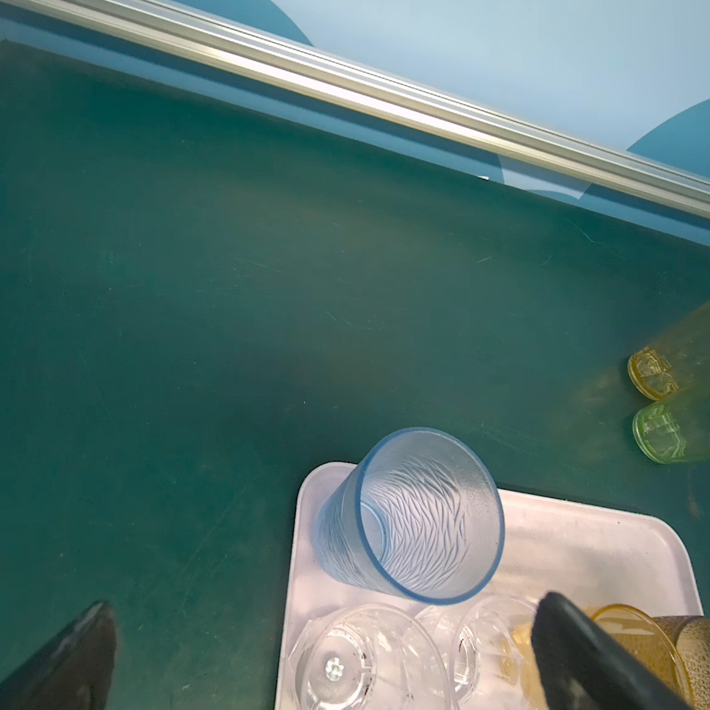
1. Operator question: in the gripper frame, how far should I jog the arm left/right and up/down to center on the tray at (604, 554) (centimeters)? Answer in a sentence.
The sideways and vertical offset from the gripper's axis to the tray at (604, 554) is 26.3 centimeters right and 21.9 centimeters down.
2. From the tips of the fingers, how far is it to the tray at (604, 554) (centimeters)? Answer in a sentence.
Measured from the fingertips, the tray is 40.1 centimeters away.
